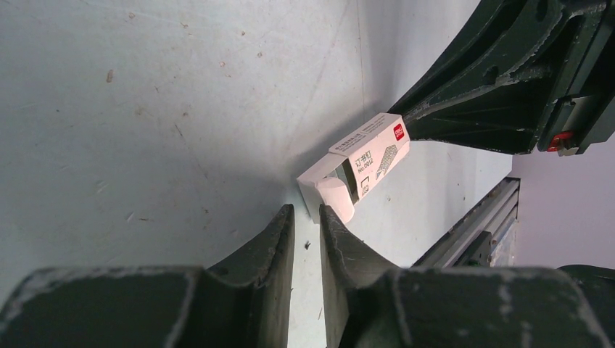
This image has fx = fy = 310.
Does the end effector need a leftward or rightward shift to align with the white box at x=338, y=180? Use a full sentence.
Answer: The lateral correction needed for the white box is to the right.
